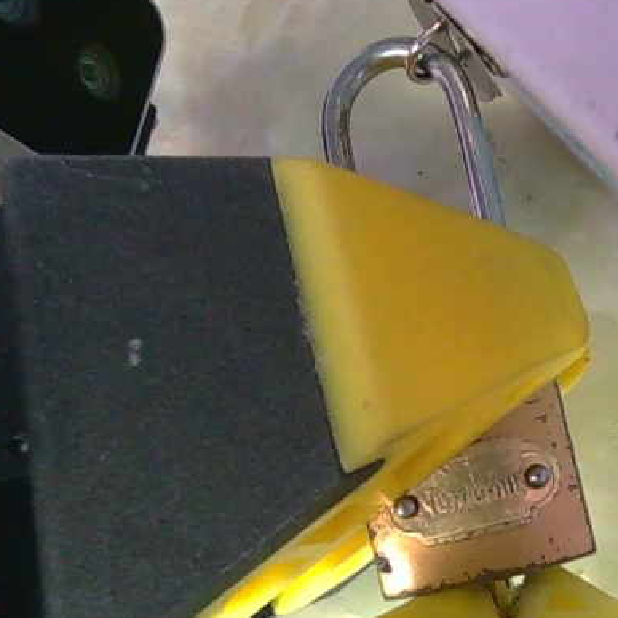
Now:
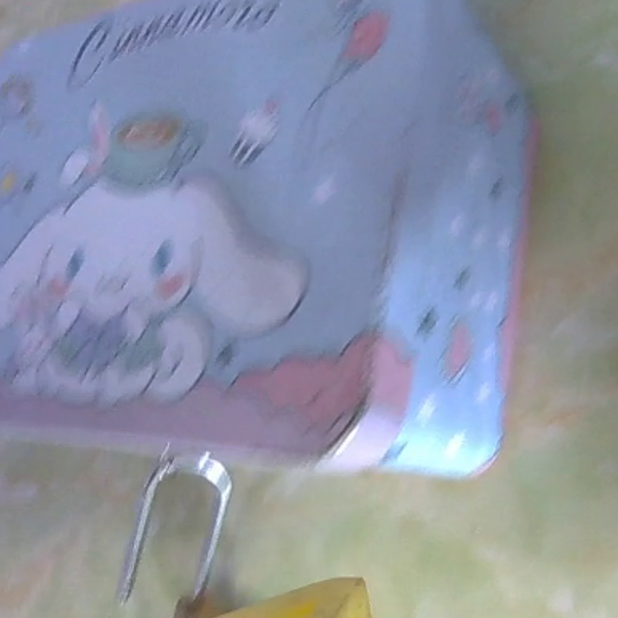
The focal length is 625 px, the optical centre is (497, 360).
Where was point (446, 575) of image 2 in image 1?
out of view
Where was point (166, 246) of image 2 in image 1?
out of view
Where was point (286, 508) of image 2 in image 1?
hidden
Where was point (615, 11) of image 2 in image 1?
out of view
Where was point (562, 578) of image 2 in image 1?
out of view
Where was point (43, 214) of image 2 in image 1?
out of view
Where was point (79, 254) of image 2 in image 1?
out of view
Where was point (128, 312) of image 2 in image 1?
out of view
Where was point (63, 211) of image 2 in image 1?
out of view
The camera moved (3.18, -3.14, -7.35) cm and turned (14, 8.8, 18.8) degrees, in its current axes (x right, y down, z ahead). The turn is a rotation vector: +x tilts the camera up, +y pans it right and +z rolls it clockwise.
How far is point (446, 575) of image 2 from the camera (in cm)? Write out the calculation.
In image 1: out of view, so can't triangulate
Estimated depth ≈ 18.4 cm
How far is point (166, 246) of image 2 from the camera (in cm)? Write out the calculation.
In image 1: out of view, so can't triangulate
Estimated depth ≈ 15.3 cm
